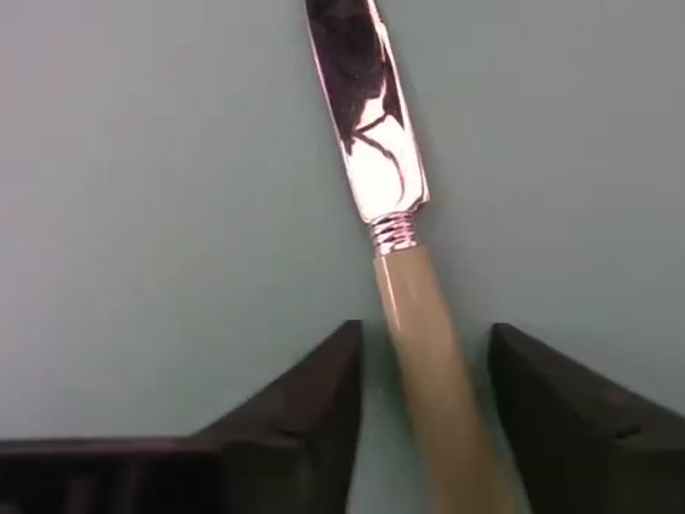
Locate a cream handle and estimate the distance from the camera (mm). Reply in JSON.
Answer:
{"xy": [424, 371], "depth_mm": 98}

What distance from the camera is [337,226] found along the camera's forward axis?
0.11m

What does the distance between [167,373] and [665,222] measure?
0.12 meters

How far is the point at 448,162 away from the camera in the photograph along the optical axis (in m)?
0.10

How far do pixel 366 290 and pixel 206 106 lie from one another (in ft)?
0.19

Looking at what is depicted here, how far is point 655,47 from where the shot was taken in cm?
10.1

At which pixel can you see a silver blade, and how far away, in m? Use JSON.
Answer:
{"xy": [374, 129], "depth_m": 0.105}

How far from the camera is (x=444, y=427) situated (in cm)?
9.8

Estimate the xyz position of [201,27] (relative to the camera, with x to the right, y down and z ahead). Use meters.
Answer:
(-0.033, -0.055, 0.115)

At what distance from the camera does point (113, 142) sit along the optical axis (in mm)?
114

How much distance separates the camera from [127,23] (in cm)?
11.7

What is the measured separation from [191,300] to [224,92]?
0.163 feet

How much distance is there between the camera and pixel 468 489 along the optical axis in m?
0.10

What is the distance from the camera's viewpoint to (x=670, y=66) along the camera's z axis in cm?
10.1

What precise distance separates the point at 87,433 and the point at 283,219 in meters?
0.07

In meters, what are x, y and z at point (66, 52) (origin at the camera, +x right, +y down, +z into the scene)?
(-0.066, -0.049, 0.117)
